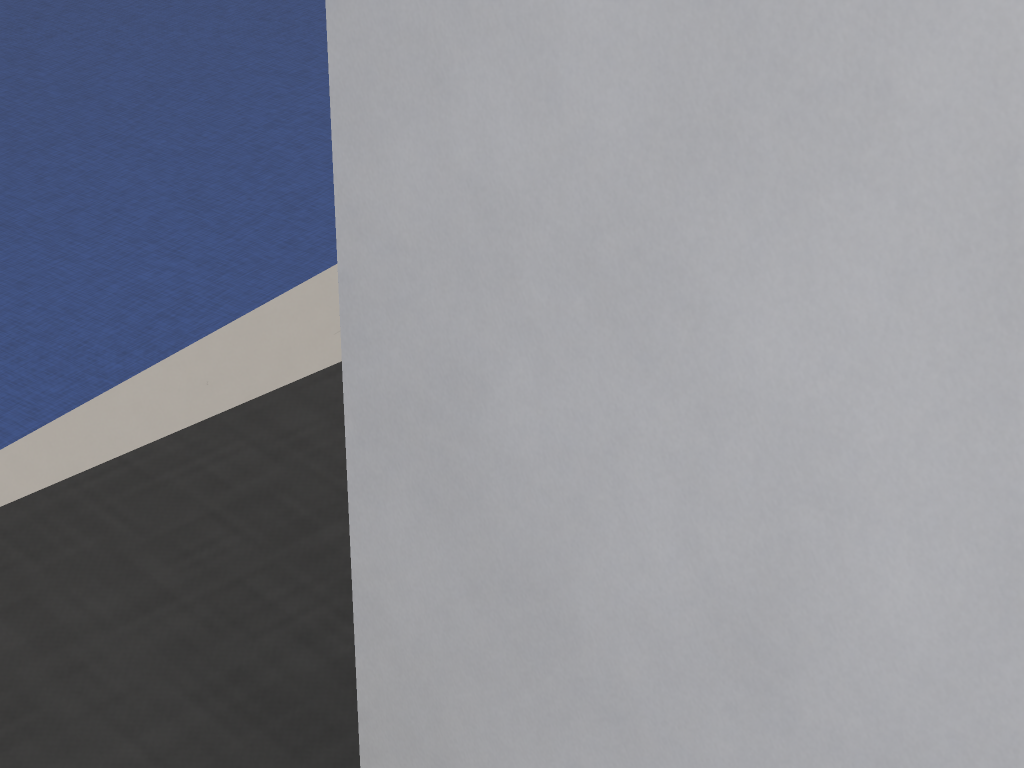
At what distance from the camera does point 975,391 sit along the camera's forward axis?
18.4 cm

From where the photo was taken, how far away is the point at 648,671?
0.25m

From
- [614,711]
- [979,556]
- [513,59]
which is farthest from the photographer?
[614,711]

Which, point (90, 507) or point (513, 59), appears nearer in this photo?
point (513, 59)

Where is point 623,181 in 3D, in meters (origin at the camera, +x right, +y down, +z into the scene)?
(0.012, -0.022, 0.220)

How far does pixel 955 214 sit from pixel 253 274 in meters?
2.40

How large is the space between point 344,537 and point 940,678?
278 mm

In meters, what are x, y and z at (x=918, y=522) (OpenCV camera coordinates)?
(0.040, 0.014, 0.196)

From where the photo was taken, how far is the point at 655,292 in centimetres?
22.1

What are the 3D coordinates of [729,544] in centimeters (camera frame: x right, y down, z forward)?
(2.5, 1.8, 22.4)

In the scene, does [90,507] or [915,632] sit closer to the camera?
[915,632]

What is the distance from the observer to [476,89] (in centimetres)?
23.9

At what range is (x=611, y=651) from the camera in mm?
252

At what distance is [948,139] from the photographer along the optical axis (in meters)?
0.18

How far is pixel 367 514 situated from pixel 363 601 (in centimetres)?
1.8

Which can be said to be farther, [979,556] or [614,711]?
[614,711]

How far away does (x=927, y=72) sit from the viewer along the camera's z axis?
0.18 metres

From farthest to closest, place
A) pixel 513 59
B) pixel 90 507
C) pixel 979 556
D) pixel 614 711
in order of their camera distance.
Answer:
pixel 90 507, pixel 614 711, pixel 513 59, pixel 979 556

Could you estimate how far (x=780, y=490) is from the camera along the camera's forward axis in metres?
0.21

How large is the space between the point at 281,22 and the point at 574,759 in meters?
3.19

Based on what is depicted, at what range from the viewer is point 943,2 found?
0.568 ft

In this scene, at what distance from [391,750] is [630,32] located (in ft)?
0.48
